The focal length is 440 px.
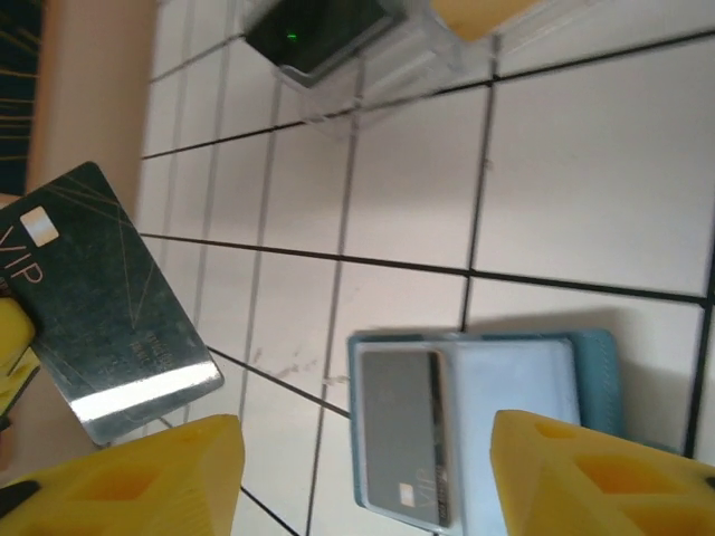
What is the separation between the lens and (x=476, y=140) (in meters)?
0.23

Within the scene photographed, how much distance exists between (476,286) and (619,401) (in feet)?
0.27

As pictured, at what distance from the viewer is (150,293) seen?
14.7 cm

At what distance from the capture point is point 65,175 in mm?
140

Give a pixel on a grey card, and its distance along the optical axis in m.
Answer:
(400,431), 0.238 m

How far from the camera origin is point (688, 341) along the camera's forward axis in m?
0.16

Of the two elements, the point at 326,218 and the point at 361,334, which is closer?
the point at 361,334

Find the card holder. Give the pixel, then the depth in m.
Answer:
[515,390], 0.190 m

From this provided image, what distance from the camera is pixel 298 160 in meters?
0.34

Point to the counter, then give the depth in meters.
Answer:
(580,190), 0.193 meters

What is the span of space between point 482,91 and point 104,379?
217 mm

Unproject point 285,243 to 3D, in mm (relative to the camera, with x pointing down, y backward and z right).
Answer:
(-22, -344, -56)

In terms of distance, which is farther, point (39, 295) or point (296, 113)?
point (296, 113)

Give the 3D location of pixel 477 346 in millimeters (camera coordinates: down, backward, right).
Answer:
(35, -207, 57)

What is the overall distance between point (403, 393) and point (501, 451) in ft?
0.50

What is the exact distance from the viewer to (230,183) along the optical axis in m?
0.41

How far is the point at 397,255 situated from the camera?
26.5cm

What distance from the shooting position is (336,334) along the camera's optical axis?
29.7cm

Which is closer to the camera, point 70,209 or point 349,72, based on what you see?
point 70,209

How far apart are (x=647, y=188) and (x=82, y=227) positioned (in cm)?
20.9
